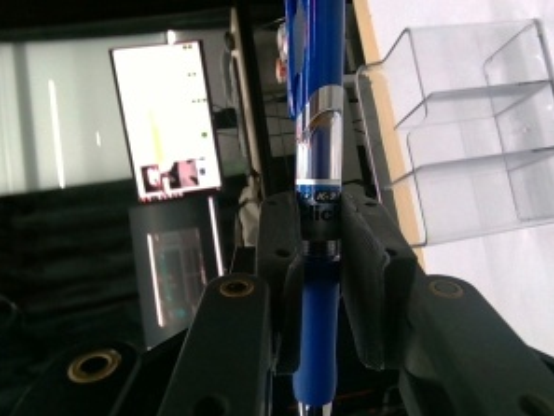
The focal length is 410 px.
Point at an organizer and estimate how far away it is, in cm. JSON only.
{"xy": [459, 88], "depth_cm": 23.8}
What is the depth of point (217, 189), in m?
1.514
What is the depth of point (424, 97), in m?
0.233
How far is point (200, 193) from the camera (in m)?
1.494
